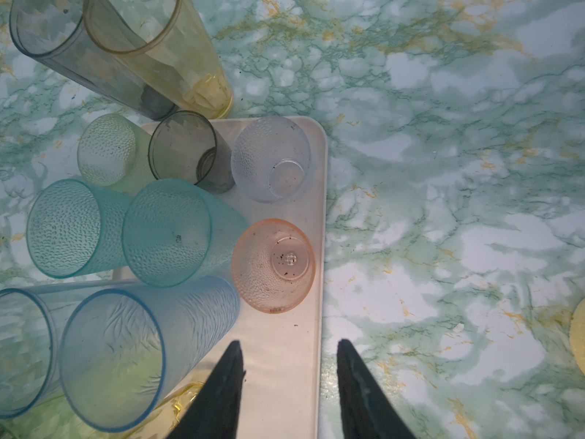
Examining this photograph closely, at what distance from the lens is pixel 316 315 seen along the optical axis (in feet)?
0.89

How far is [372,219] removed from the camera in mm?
273

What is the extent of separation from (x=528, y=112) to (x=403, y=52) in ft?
0.47

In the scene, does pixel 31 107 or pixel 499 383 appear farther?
pixel 31 107

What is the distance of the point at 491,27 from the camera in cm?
26.5

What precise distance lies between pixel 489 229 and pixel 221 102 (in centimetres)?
31.9

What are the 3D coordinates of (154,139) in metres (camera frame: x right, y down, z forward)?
(-0.136, -0.074, 0.239)

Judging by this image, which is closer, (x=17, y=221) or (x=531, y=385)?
(x=531, y=385)

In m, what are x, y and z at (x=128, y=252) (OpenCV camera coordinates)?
(-0.130, 0.024, 0.193)

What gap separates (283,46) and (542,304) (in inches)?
15.13

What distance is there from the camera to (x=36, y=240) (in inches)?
8.26

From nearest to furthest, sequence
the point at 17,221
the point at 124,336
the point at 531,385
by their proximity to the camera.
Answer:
the point at 124,336 < the point at 531,385 < the point at 17,221

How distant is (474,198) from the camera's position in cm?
25.7

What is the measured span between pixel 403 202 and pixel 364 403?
0.24m

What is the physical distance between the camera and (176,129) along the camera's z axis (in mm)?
253

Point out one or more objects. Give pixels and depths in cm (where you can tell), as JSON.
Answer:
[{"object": "pale green tumbler", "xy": [108, 150], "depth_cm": 24.4}, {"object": "clear dimpled tumbler", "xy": [271, 157]}, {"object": "teal tumbler", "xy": [167, 231]}, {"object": "pink tumbler", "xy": [273, 266], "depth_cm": 28.1}, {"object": "short grey tumbler", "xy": [184, 146], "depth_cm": 27.8}, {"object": "pale blue tumbler", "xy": [8, 349], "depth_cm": 19.5}]

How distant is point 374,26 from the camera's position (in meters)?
0.29

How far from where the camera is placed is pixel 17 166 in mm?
374
